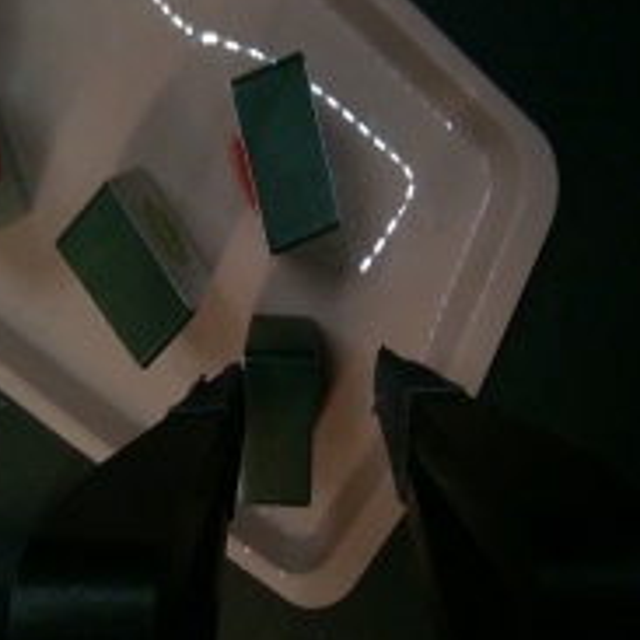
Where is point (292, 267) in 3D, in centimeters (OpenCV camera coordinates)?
(-1.1, -1.5, 21.3)

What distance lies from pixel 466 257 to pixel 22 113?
17.5cm

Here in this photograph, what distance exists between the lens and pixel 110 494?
8.3 cm

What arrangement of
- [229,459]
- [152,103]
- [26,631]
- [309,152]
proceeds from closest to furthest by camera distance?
[26,631] → [229,459] → [309,152] → [152,103]

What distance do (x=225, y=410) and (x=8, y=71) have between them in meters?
0.15

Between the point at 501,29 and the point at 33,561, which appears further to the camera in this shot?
the point at 501,29

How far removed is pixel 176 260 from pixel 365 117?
0.269ft

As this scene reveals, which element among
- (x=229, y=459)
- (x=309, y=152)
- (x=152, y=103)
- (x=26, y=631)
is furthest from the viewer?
(x=152, y=103)

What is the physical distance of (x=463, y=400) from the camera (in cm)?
11.2

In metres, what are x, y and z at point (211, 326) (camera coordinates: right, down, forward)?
(-0.043, 0.002, 0.214)

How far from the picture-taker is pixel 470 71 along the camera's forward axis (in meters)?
0.20

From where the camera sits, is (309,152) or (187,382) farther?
(187,382)

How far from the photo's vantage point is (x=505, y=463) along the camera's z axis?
0.09 meters

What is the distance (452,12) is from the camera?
0.675 ft

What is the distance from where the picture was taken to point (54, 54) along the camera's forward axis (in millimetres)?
199

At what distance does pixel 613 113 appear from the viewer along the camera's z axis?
0.21 meters

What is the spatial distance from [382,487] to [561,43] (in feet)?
0.47

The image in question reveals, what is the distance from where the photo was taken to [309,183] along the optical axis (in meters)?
0.16

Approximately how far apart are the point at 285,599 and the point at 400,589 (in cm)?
4.9

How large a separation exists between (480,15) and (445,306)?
82 millimetres

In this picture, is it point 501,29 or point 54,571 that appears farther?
point 501,29

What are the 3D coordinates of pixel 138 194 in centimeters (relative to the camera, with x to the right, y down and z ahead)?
(-6.2, -3.2, 18.2)

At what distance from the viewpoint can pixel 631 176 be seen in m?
0.22
